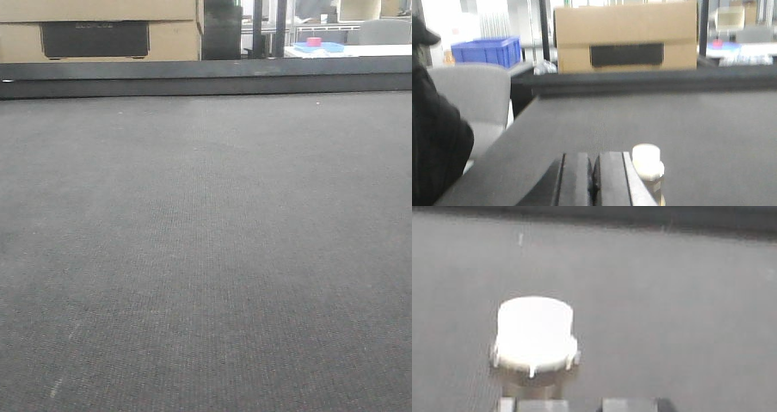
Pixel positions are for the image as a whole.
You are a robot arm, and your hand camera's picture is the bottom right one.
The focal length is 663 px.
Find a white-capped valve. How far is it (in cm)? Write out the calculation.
Position in the image: (533, 342)
Edge pixels: (495, 336), (573, 336)
Apparent size = 573 - 495 = 78 px
True size ≈ 4.1 cm
Depth = focal length × true size / apparent size = 663 × 4.1 / 78 = 34.8 cm
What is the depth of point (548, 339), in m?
0.348
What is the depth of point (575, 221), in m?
0.949
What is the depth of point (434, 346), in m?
0.534
